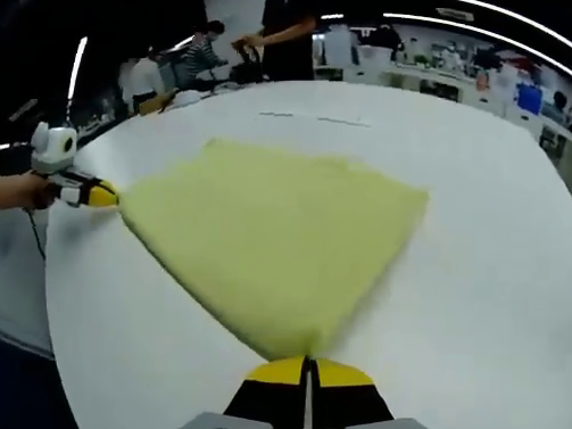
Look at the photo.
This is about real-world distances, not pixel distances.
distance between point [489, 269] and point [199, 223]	10.7 inches
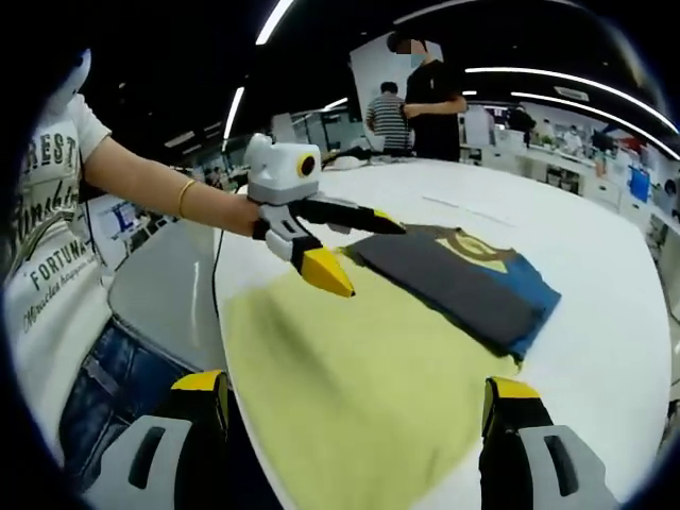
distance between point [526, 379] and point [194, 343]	14.9 inches
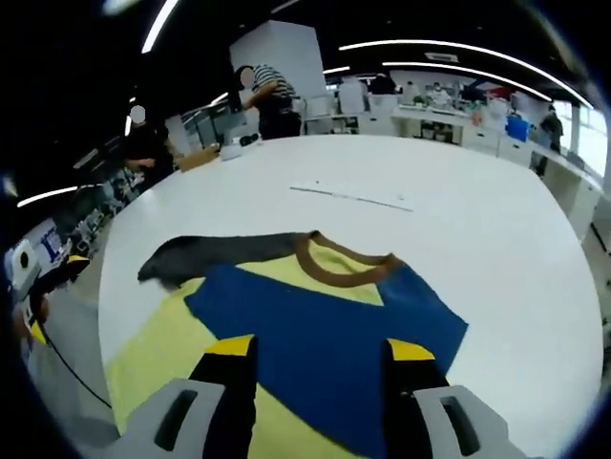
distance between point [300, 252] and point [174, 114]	219.9 inches
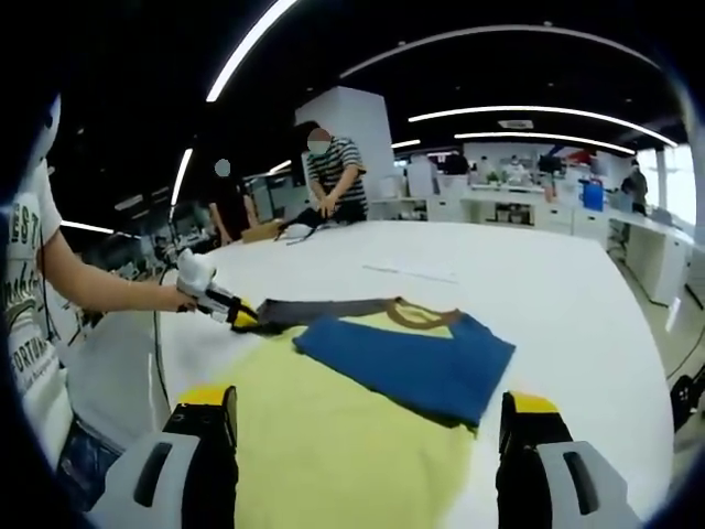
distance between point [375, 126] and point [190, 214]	161.5 inches
